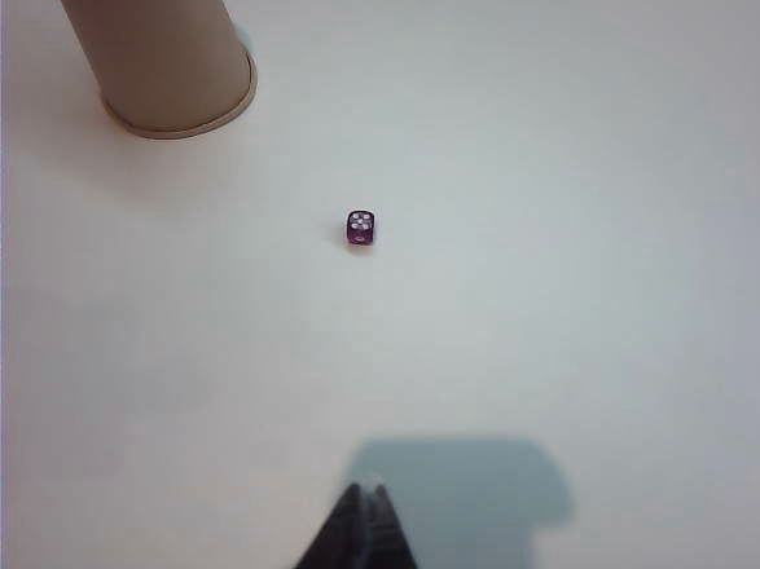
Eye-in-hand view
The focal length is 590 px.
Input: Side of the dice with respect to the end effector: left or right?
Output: left
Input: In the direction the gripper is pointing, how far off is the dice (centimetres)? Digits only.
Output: 17.0
